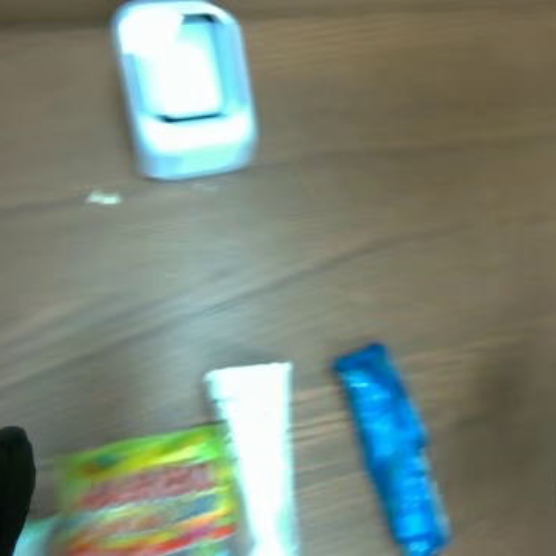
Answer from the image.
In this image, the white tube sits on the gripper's left.
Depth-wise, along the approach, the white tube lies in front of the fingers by 260 millimetres.
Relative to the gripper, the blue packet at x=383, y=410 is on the right.
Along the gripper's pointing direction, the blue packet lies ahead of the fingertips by 281 millimetres.
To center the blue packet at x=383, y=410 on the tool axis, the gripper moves 83 millimetres right and 229 millimetres down.
